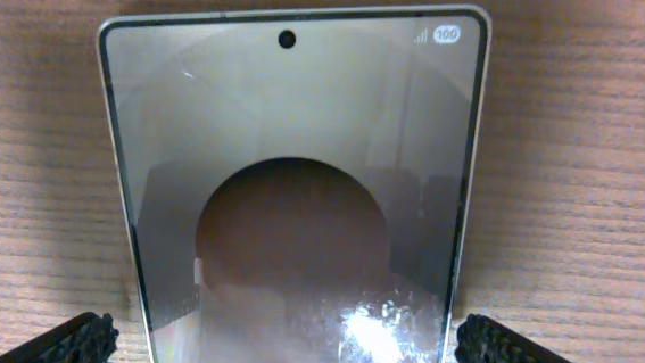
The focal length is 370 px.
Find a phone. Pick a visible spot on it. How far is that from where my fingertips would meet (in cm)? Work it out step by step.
Where the fingertips would meet: at (282, 336), depth ≈ 9.5 cm
Phone: at (295, 114), depth ≈ 8.1 cm
Forward = object depth - fingertip depth = 8.1 - 9.5 = -1.4 cm
Right of the fingertips ≈ 0.3 cm
Down from the fingertips ≈ -5.3 cm
Straight-line distance = sqrt(forward^2 + right^2 + down^2) = sqrt((-1.4)^2 + 0.3^2 + (-5.3)^2) = 5.5 cm
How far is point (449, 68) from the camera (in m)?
0.077
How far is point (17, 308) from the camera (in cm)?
10.6
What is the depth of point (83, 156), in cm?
9.2
